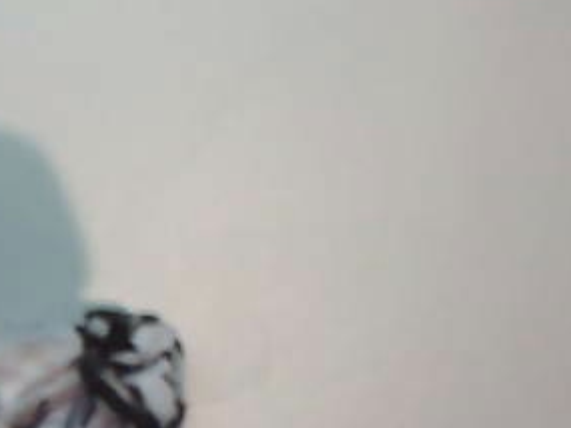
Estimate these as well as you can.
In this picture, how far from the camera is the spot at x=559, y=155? 5.5 in
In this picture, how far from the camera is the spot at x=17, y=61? 4.7 in
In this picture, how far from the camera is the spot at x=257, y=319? 4.9 in
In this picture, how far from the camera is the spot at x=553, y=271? 5.4 in
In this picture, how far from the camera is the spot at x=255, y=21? 5.1 in
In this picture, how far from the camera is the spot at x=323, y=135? 5.1 in
